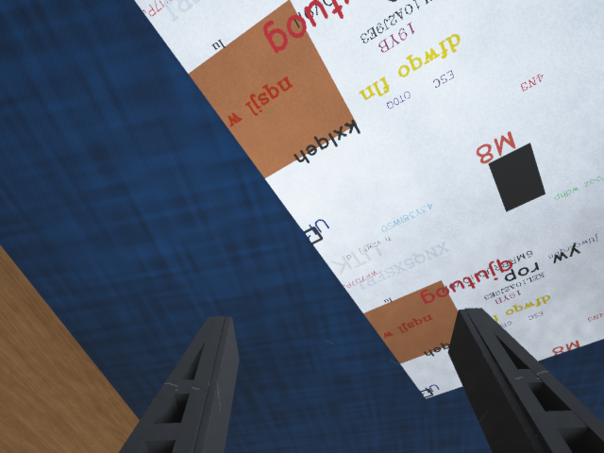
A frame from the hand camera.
pixel (x=164, y=196) z distance from camera ... 0.141 m
shallower of pixel (x=297, y=162) and pixel (x=281, y=271) ... pixel (x=297, y=162)
distance to pixel (x=366, y=201) minus distance to pixel (x=397, y=92) ... 0.021 m
Euclidean distance pixel (x=229, y=206) to pixel (x=281, y=271) ... 0.038 m
spatial distance pixel (x=433, y=136) to pixel (x=366, y=201) ... 0.033 m
depth reading for pixel (x=433, y=136) ... 0.128 m
depth to pixel (x=229, y=206) ... 0.143 m
